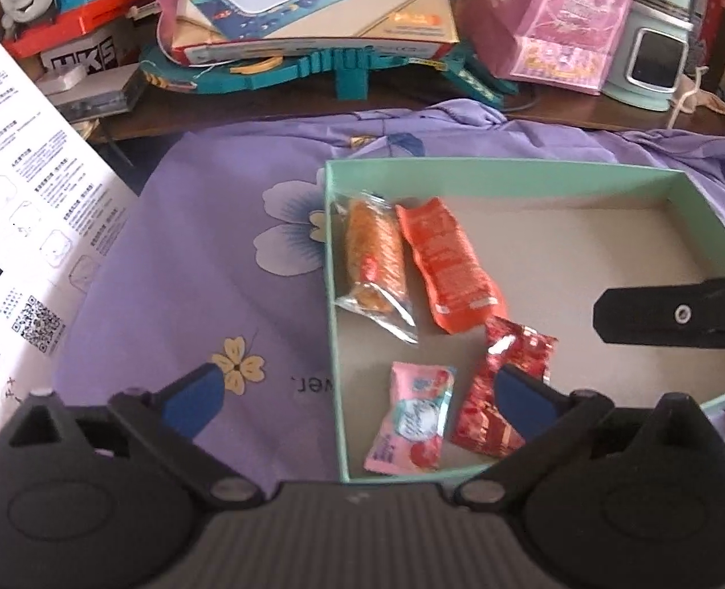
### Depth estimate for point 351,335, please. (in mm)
286 mm

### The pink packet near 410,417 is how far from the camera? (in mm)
241 mm

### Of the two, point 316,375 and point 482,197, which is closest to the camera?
Point 316,375

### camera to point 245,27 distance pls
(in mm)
370 mm

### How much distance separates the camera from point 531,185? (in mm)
353 mm

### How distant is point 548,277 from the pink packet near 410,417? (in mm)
173 mm

